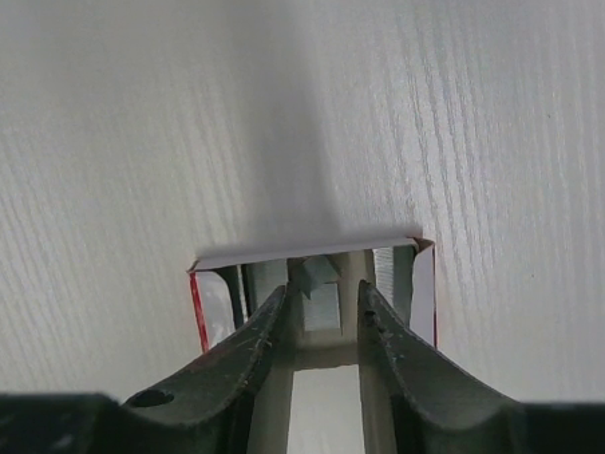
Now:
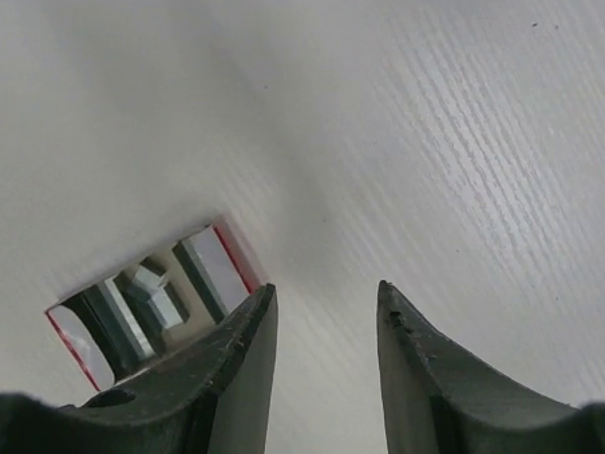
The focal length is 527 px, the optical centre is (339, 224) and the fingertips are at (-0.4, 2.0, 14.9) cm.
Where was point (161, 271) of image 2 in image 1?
[337, 269]
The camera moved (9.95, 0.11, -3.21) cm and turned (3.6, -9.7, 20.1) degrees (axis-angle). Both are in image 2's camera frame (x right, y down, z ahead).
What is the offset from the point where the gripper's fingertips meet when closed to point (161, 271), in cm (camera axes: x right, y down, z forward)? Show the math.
Match in image 1: (337, 269)
Lens distortion: small
Corrected for the turn = (337, 269) rotated by (-3.6, 9.7, -20.1) degrees = (447, 285)
Disparity in x = 447 − 161 = 286 px
Pixels from centre = 447 − 339 = 108 px
Depth = (focal length × move right − pixels from centre × move ahead) / disparity = (527 × 9.95 − 108 × (-3.21)) / 286 = (5243.65 − (-346.68)) / 286 = 5590.33 / 286 = 19.5 cm
Right of the camera = (x − centre x) × depth / focal length = (161 − 339) × 19.5 / 527 = -6.6 cm
Down from the camera = (y − centre y) × depth / focal length = (271 − 224) × 19.5 / 527 = 1.7 cm
From the fingertips = (right, down, depth) − fingertips = (-6.6, 1.7, 19.5) − (-0.4, 2.0, 14.9) = (-6.2, -0.3, 4.6) cm
Between the fingers? no
